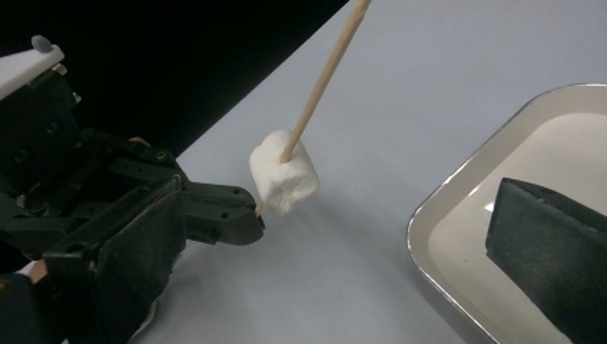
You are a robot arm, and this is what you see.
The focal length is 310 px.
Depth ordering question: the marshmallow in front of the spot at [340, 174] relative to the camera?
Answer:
yes
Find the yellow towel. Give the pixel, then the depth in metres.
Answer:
can't see any yellow towel
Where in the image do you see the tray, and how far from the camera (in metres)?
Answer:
[458, 194], 0.20 metres
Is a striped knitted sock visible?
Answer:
no
